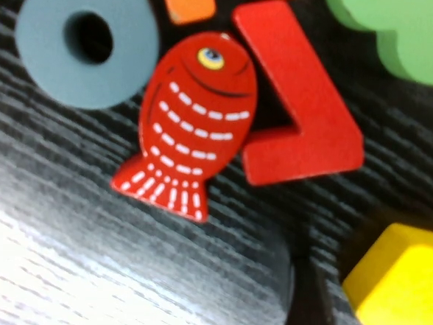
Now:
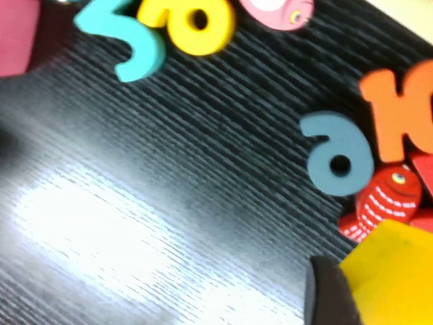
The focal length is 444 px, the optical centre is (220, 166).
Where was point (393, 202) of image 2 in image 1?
[207, 113]
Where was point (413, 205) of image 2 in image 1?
[245, 115]
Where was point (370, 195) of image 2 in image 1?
[160, 103]
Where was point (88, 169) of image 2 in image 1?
out of view
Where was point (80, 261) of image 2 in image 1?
out of view
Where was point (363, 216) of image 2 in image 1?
[153, 149]
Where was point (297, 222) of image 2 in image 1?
[41, 181]
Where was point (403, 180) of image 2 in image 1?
[220, 63]
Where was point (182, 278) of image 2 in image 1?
out of view
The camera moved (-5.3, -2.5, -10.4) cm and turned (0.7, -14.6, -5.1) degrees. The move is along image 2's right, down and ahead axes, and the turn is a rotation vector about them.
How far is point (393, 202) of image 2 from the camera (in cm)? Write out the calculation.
Match in image 1: (207, 113)
Lens distortion: small
Corrected for the turn = (207, 113) rotated by (-0.7, 14.6, 5.1) degrees = (326, 121)
Shift in y = 121 - 202 = -81 px
Pixels from centre = 121 - 166 = -45 px
Depth = (focal length * move down - pixels from centre * move ahead) / shift = (444 * (-2.5) - (-45) * (-10.4)) / (-81) = (-1110 - 468) / (-81) = -1578 / (-81) = 19.5 cm
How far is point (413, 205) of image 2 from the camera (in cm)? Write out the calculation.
Match in image 1: (245, 115)
Lens distortion: small
Corrected for the turn = (245, 115) rotated by (-0.7, 14.6, 5.1) degrees = (367, 126)
Shift in y = 126 - 205 = -79 px
Pixels from centre = 126 - 166 = -40 px
Depth = (focal length * move down - pixels from centre * move ahead) / shift = (444 * (-2.5) - (-40) * (-10.4)) / (-79) = (-1110 - 416) / (-79) = -1526 / (-79) = 19.3 cm
